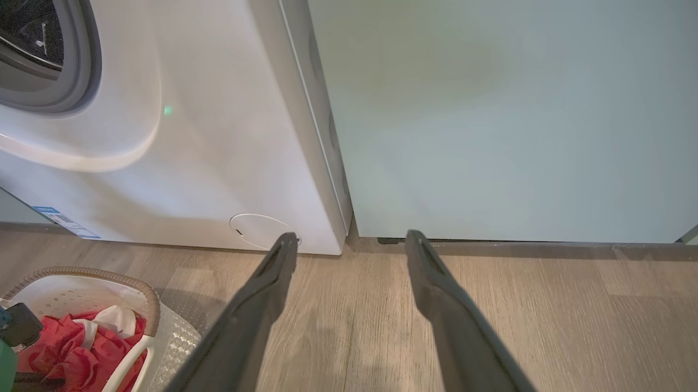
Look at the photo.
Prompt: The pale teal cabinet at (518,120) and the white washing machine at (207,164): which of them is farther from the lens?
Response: the white washing machine

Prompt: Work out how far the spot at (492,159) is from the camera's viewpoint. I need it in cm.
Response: 24.5cm

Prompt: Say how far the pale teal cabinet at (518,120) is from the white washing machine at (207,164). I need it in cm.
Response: 30.8cm

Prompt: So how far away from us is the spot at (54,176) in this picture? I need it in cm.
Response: 36.8cm

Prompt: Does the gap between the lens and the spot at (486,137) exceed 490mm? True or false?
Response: false

